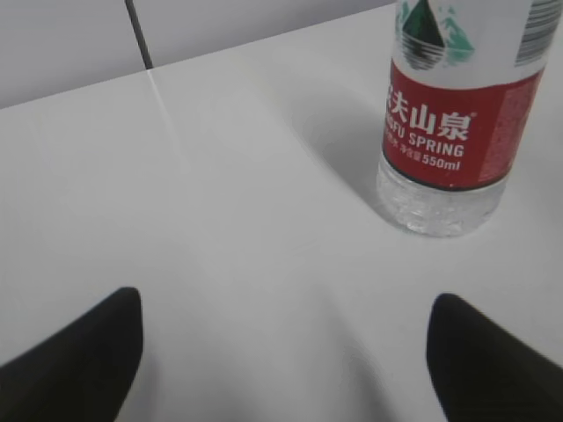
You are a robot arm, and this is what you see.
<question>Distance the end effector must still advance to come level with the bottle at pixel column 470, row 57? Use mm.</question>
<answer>Still 62 mm.</answer>
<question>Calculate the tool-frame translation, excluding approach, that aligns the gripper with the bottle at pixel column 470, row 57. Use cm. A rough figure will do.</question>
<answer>The gripper should go 6 cm right and 6 cm up.</answer>
